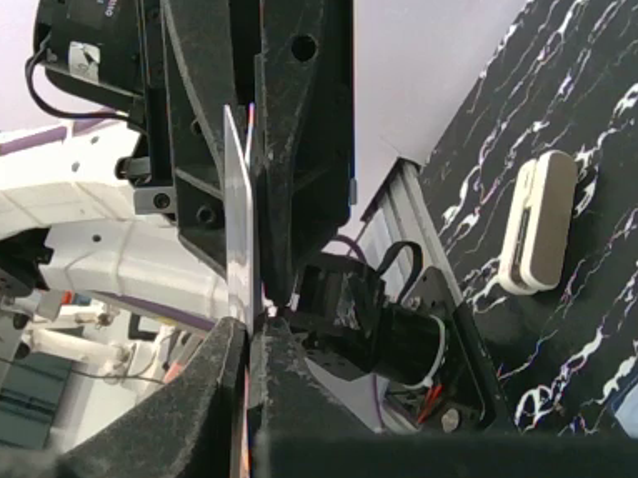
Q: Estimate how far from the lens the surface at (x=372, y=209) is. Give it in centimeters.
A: 90.4 cm, roughly.
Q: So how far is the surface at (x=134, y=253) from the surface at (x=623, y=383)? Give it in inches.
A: It comes to 13.6 in.
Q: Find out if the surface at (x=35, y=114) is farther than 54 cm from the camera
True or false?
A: true
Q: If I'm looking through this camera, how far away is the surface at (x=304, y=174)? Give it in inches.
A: I'd estimate 9.1 in.
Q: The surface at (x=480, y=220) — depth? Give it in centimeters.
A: Depth: 64.5 cm.
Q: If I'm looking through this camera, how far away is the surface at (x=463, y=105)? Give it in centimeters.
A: Roughly 77.0 cm from the viewpoint.
